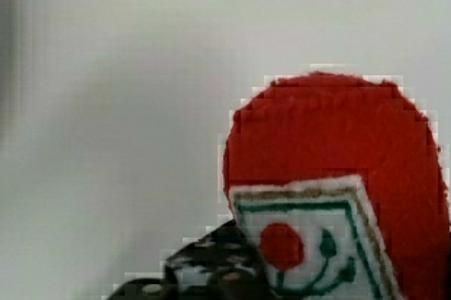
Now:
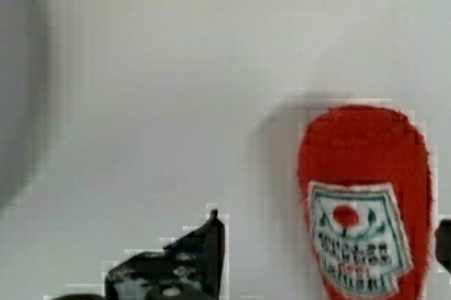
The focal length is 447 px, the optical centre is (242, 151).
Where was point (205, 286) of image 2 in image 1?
on the gripper
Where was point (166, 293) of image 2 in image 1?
on the gripper
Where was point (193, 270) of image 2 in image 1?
on the gripper
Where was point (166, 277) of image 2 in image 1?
on the gripper
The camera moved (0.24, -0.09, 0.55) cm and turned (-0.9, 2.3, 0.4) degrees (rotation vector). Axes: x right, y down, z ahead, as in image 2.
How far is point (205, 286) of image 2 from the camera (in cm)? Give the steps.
Same point in image 1: it moves with the camera, so can't triangulate
Depth by eye ~ 11.3 cm
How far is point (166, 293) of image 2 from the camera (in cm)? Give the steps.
Same point in image 1: it moves with the camera, so can't triangulate
Depth by eye ~ 10.1 cm
